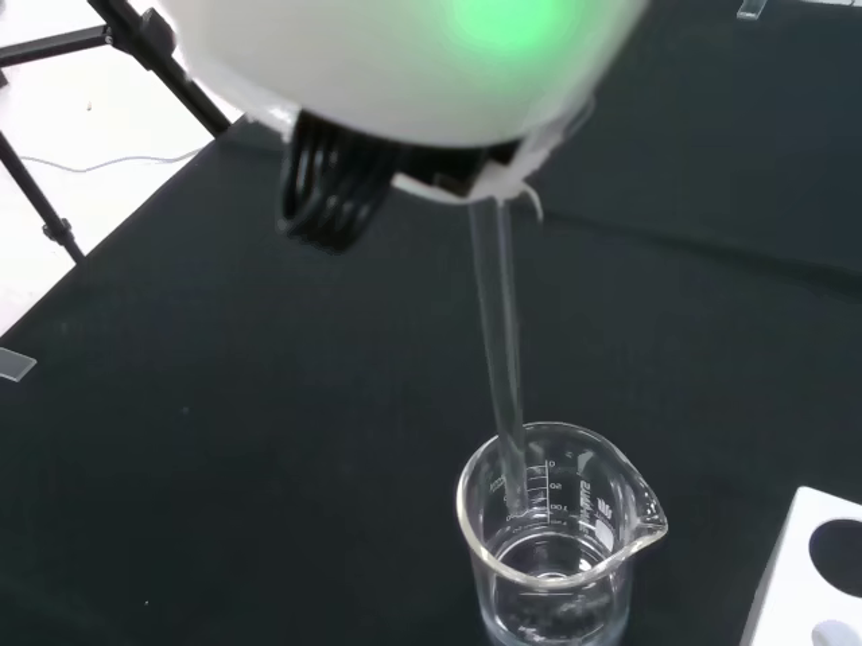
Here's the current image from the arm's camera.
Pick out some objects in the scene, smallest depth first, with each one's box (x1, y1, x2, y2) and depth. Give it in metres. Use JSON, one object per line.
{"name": "white rack with holes", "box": [741, 487, 862, 646], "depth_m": 0.277}
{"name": "clear glass beaker", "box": [457, 423, 668, 646], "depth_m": 0.373}
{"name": "black tripod", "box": [0, 0, 230, 262], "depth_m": 0.630}

